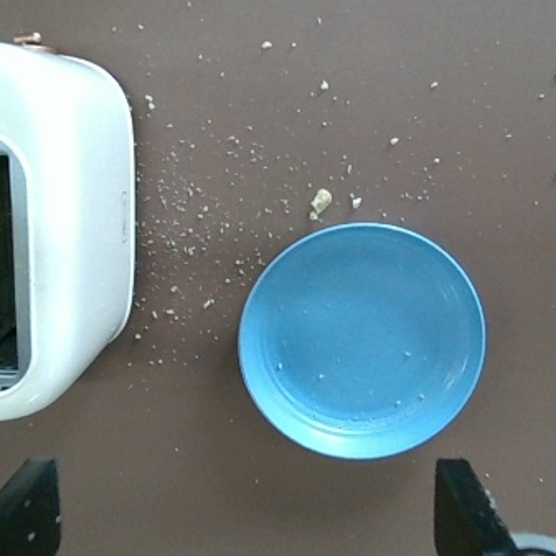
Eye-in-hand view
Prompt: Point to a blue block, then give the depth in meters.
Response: No blue block in this image.

